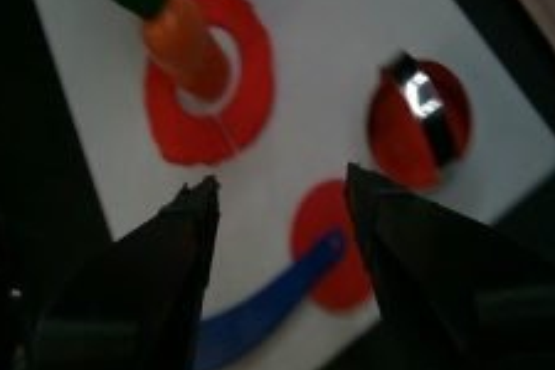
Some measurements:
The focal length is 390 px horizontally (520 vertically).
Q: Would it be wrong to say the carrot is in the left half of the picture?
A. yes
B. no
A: B
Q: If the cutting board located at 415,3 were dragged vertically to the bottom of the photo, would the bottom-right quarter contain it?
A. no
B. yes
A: B
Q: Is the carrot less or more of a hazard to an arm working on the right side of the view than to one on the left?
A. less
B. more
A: A
